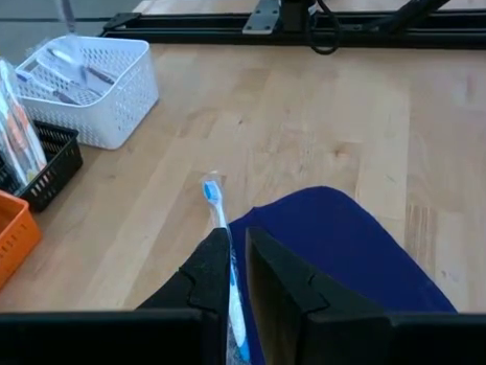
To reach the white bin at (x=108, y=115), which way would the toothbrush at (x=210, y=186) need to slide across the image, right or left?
left
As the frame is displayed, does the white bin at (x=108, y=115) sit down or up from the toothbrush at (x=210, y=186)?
up
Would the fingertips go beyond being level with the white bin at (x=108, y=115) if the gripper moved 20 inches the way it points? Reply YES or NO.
YES
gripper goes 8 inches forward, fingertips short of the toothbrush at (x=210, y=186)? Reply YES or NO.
YES
